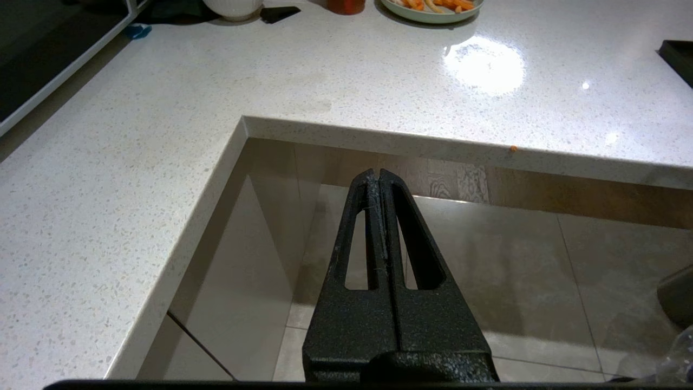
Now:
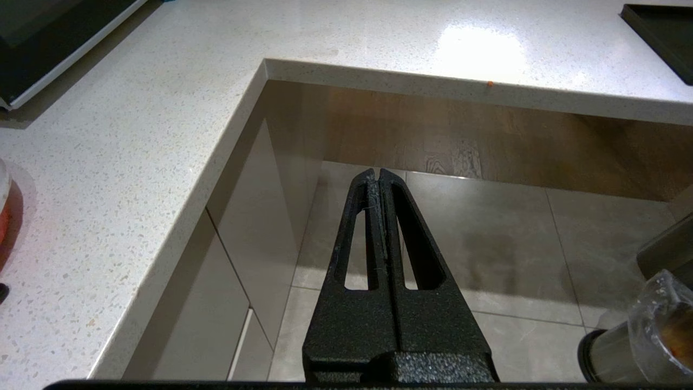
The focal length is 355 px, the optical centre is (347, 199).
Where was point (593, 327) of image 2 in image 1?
[612, 374]
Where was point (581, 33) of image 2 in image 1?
[615, 76]
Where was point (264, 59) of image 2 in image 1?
[242, 117]
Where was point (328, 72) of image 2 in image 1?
[319, 132]
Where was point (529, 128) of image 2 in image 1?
hidden
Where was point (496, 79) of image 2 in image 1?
[520, 143]
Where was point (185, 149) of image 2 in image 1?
[133, 255]
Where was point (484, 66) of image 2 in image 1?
[505, 124]
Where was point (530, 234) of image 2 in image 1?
[541, 266]
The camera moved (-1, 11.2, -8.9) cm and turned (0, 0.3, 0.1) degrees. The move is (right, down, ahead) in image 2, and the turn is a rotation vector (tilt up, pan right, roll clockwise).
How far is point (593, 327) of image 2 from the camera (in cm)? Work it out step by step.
Same point in image 1: (612, 374)
Lens distortion: small
Corrected for the turn = (612, 374) rotated by (0, -0.3, -0.1) degrees = (609, 373)
Shift in y = 373 − 327 = 46 px
Pixels from centre = 373 − 199 = 174 px
Depth = (focal length × move down − pixels from centre × move ahead) / shift = (355 × 11.2 − 174 × (-8.9)) / 46 = (3976 − (-1548.6)) / 46 = 5524.6 / 46 = 120.1 cm
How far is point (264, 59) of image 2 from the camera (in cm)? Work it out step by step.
Same point in image 1: (242, 117)
Lens distortion: small
Corrected for the turn = (242, 117) rotated by (0, -0.3, -0.1) degrees = (240, 117)
Shift in y = 117 − 59 = 58 px
Pixels from centre = 117 − 199 = -82 px
Depth = (focal length × move down − pixels from centre × move ahead) / shift = (355 × 11.2 − (-82) × (-8.9)) / 58 = (3976 − 729.8) / 58 = 3246.2 / 58 = 56.0 cm
